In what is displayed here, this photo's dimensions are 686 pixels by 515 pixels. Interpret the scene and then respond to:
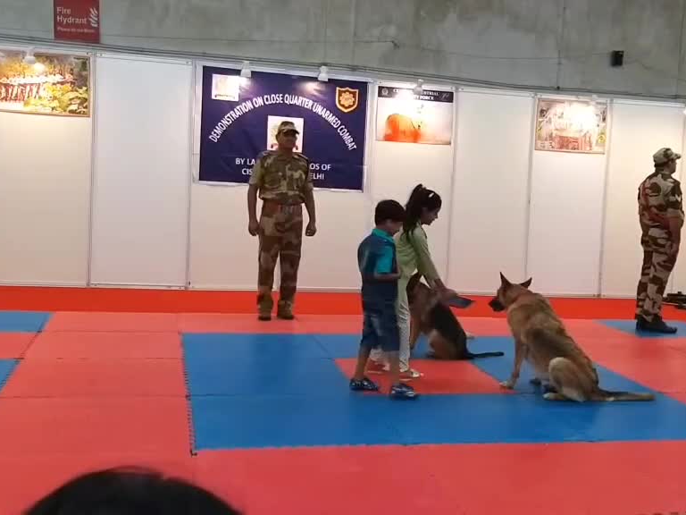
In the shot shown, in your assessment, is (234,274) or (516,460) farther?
(234,274)

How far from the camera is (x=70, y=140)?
37.5 feet

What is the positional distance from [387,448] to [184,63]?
825 cm

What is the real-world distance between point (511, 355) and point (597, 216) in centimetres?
576

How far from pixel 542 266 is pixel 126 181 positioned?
6.63 m

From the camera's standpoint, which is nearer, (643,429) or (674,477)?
(674,477)

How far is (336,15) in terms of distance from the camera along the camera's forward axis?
12.0 m

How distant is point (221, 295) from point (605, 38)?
7500mm

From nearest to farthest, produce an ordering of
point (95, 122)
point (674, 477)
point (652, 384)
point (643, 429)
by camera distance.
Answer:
point (674, 477), point (643, 429), point (652, 384), point (95, 122)

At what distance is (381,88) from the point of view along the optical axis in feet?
39.7

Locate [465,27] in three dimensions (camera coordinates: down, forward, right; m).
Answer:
(-3.65, 12.46, 1.95)

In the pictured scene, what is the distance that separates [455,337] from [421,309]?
0.46 meters

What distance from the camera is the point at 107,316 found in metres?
9.28

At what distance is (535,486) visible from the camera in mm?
4229

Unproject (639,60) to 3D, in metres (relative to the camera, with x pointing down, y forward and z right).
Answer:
(-3.29, 12.96, 4.94)

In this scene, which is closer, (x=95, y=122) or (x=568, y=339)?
(x=568, y=339)

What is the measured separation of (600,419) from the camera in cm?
562

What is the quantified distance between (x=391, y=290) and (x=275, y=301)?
543cm

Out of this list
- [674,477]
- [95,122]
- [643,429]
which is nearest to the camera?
[674,477]

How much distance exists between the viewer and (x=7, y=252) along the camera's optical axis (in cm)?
1145

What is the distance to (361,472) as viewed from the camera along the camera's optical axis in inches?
173

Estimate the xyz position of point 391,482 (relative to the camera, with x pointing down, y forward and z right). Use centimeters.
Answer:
(121, 425, 26)

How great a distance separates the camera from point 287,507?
12.7ft
